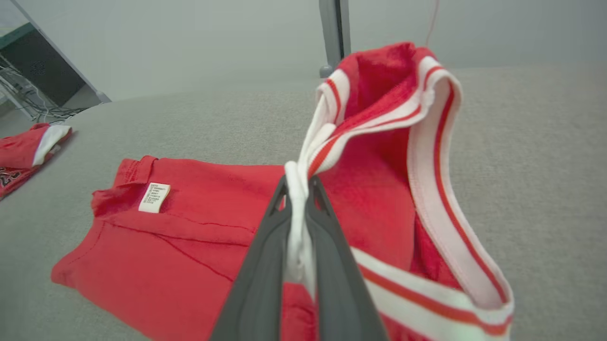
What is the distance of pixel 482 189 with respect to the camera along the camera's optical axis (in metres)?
0.183

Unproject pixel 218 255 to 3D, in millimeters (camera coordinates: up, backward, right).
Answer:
(-71, -188, -67)

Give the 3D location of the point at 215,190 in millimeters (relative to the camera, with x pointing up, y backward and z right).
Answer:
(-22, -232, -86)

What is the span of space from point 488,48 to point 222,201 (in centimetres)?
63.7

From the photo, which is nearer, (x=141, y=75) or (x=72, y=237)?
(x=72, y=237)

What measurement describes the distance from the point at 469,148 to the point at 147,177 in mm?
329

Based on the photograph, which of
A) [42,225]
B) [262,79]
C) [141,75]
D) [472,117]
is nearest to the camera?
[472,117]

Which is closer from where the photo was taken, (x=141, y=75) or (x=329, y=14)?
(x=329, y=14)

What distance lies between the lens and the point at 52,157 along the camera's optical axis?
1.272ft

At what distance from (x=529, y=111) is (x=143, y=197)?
40.9cm

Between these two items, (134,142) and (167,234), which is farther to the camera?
(134,142)

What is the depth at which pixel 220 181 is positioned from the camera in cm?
23.4

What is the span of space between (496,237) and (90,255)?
1.138 ft

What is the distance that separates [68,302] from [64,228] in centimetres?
10.1

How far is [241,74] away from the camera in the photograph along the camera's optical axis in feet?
2.316

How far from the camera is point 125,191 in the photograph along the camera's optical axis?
0.240 m

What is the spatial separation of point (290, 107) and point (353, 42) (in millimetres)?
363

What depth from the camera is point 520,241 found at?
0.506ft

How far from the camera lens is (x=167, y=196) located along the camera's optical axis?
9.23 inches

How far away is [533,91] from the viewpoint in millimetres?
249

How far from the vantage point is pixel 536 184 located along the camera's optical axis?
0.580 ft

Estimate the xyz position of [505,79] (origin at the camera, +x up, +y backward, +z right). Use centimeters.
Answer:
(10.9, -27.4, 25.2)

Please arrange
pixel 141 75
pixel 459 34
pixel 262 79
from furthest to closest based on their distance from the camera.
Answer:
1. pixel 141 75
2. pixel 262 79
3. pixel 459 34
